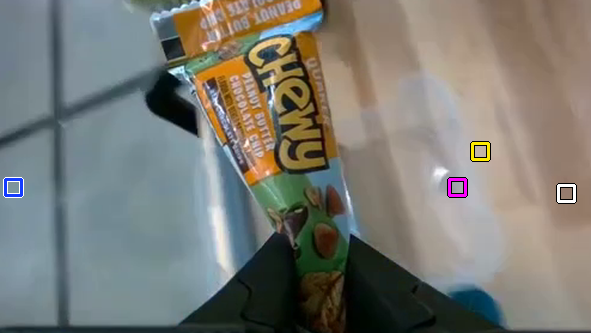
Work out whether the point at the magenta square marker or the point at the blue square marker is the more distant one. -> point at the blue square marker
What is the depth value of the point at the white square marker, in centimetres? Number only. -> 29.1
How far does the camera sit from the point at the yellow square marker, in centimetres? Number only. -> 31.9
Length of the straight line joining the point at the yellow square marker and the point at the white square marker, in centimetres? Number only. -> 6.7
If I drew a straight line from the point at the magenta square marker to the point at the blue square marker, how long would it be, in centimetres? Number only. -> 206.8
